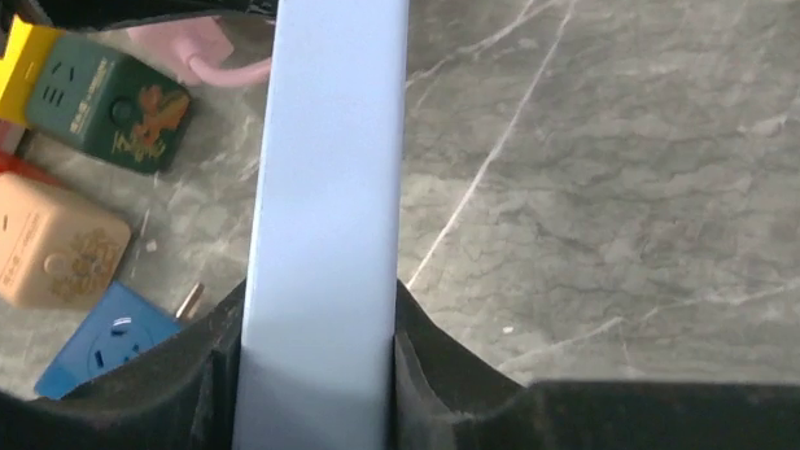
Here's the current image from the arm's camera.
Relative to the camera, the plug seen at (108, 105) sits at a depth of 28.5 centimetres.
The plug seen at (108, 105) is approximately 5.4 centimetres in width.
